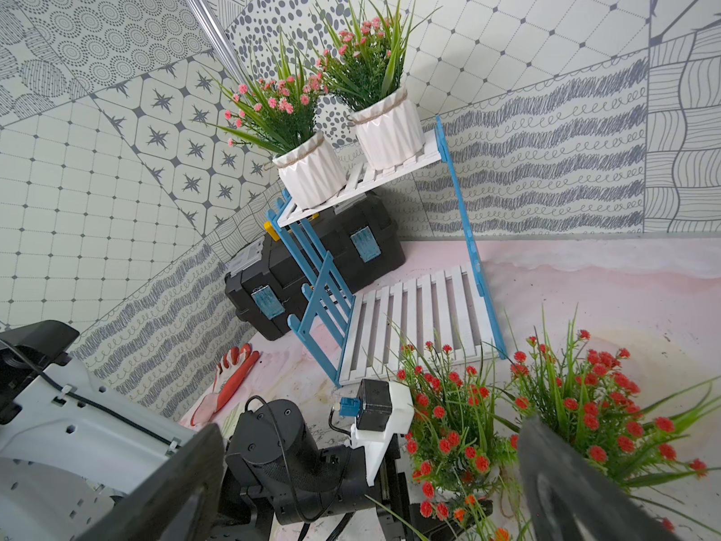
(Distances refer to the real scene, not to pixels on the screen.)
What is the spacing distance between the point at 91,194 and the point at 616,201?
0.982m

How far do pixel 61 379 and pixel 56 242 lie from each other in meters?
0.495

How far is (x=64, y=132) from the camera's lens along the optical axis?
58.6 cm

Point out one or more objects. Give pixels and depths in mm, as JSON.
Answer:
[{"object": "rack", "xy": [416, 318], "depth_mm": 565}]

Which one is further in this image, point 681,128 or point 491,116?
point 491,116

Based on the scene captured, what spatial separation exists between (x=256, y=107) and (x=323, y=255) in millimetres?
310

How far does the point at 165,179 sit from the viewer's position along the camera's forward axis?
707 mm

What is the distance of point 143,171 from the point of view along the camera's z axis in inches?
26.65

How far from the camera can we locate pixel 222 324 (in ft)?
2.680

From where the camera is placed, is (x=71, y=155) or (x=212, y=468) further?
(x=71, y=155)

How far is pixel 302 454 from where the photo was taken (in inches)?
10.75

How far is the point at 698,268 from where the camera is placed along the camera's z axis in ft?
1.346

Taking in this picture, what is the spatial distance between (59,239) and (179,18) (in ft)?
1.749

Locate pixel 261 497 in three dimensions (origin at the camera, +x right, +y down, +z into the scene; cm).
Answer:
(-9.4, 19.9, 29.2)

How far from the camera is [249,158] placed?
850 mm

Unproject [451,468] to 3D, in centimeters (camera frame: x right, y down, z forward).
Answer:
(7.6, 15.3, 25.4)

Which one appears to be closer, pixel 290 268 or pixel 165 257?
pixel 290 268

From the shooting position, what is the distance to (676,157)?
16.66 inches
